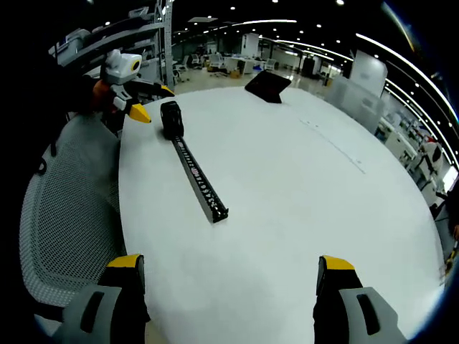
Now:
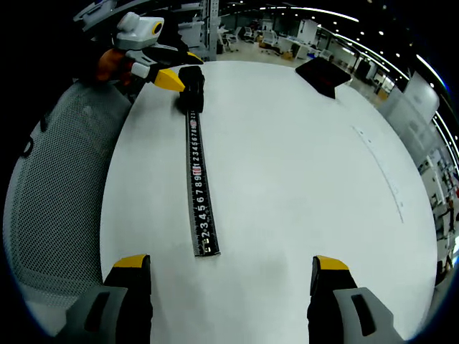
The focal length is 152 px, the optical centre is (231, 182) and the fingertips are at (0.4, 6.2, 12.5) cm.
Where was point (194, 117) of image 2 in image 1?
[179, 140]
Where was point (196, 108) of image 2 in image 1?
[179, 134]
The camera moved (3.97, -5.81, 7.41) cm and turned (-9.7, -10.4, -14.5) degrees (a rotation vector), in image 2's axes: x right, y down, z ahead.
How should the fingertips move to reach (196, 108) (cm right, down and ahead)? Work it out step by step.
Same point in image 1: (179, 134)
Lens distortion: small
Corrected for the turn = (179, 134) rotated by (9.7, 10.4, 14.5) degrees = (223, 98)
Shift in x = 223 - 196 = 27 px
Pixels from centre = 223 - 231 = -8 px
Depth = (focal length * move right - pixels from centre * move ahead) / shift = (152 * 3.97 - (-8) * 7.41) / 27 = (603.44 - (-59.28)) / 27 = 662.72 / 27 = 24.5 cm
Right of the camera: about -6.1 cm
Down from the camera: about -13.2 cm
From the fingertips = (right, down, depth) - fingertips = (-6.1, -13.2, 24.5) - (0.4, 6.2, 12.5) = (-6.5, -19.4, 12.0) cm
Between the fingers? no
